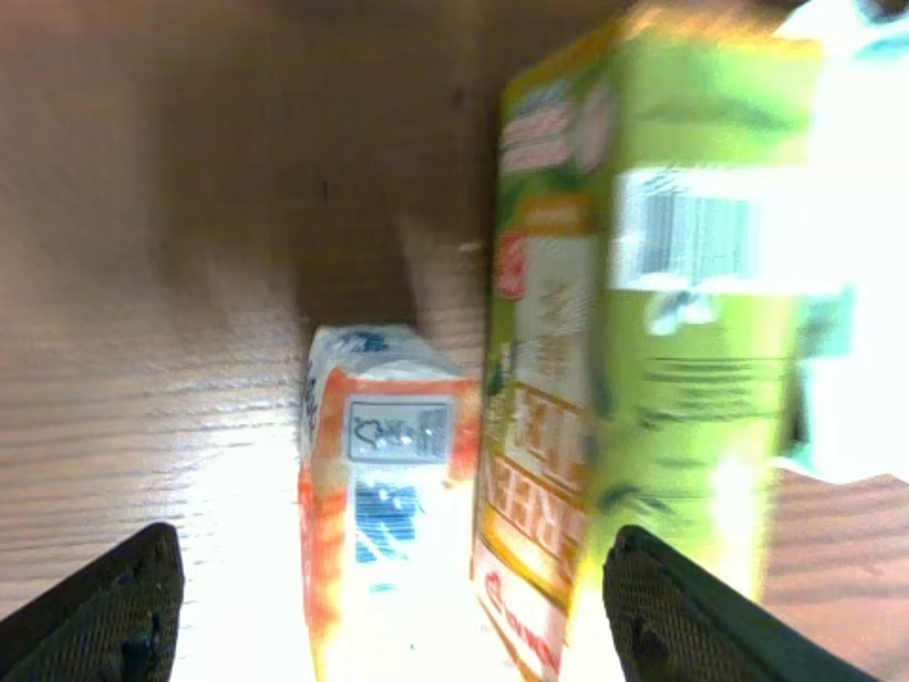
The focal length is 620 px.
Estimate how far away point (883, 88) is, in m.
0.14
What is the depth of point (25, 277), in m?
0.14
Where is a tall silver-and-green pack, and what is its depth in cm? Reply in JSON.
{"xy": [652, 256], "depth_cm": 9.9}
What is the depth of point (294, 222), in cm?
14.6
